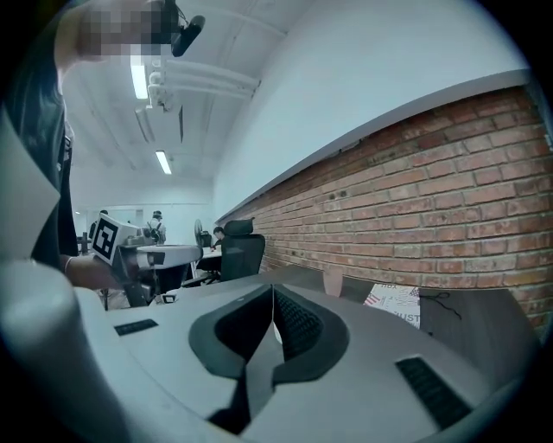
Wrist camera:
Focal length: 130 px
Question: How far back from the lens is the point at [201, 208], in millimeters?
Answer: 4184 millimeters

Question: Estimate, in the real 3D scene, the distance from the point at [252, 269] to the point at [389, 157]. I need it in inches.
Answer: 44.6 inches

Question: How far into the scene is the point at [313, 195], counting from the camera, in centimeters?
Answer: 82.6 centimeters

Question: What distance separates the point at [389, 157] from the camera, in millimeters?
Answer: 426 millimeters

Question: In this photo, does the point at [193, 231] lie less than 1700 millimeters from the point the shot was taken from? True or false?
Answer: False

